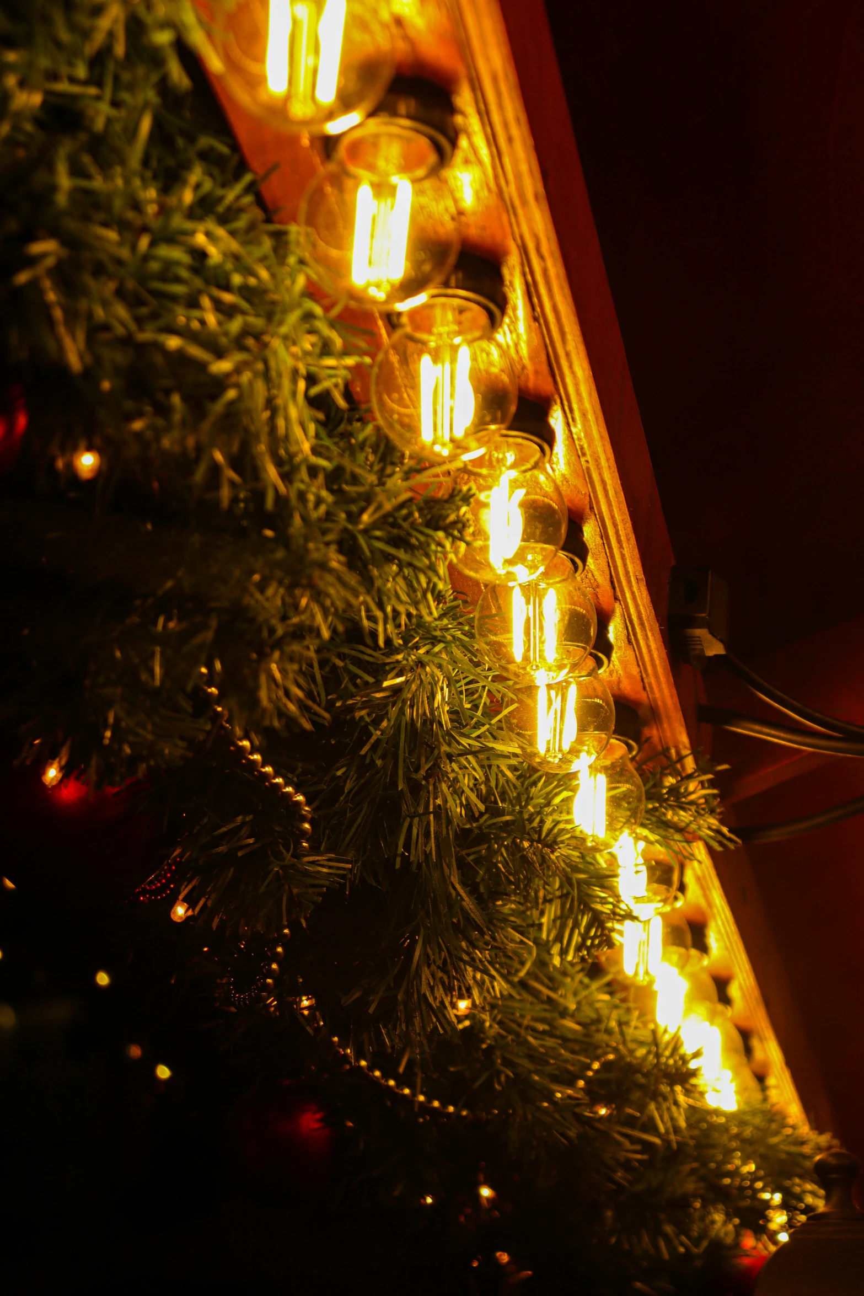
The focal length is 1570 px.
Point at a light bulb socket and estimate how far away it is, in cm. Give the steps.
Pixel: (414, 114)
Edges: (328, 136), (455, 114)
Span in pixels = √((455 − 328)² + (136 − 114)²) = 129 px
True span ≈ 3.7 cm
Depth = focal length × true span / span in pixels = 1570 × 3.7 / 129 = 45.0 cm
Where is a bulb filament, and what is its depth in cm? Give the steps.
Pixel: (381, 237)
Edges: (372, 295), (388, 183)
Span in pixels = √((388 − 372)² + (295 − 183)²) = 113 px
True span ≈ 3.4 cm
Depth = focal length × true span / span in pixels = 1570 × 3.4 / 113 = 47.2 cm
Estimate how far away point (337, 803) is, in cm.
62.3
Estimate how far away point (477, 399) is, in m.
0.514
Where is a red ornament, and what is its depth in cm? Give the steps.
Pixel: (284, 1141)
Edges: (268, 1085), (301, 1201)
Span in pixels = √((301 − 268)² + (1201 − 1085)²) = 121 px
True span ≈ 5.2 cm
Depth = focal length × true span / span in pixels = 1570 × 5.2 / 121 = 67.5 cm
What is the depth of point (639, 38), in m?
0.876
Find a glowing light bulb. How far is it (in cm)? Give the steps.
Pixel: (386, 202)
Edges: (358, 304), (420, 83)
Span in pixels = √((420 − 358)² + (304 − 83)²) = 230 px
True span ≈ 6.7 cm
Depth = focal length × true span / span in pixels = 1570 × 6.7 / 230 = 45.7 cm
